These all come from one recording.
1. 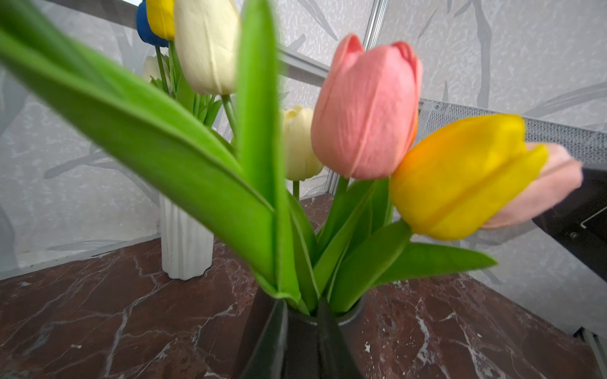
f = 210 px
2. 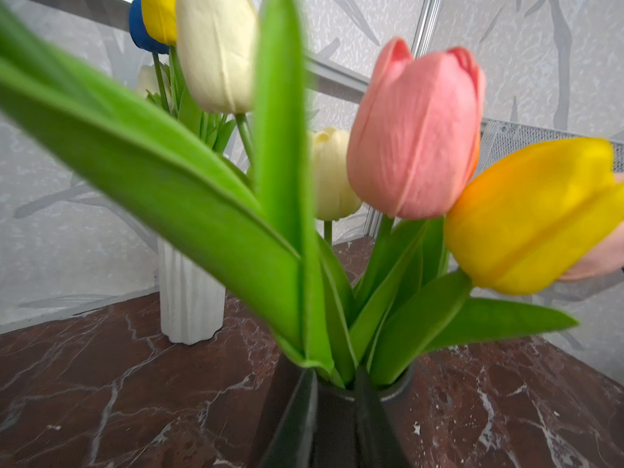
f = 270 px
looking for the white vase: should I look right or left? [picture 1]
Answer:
left
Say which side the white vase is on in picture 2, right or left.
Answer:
left
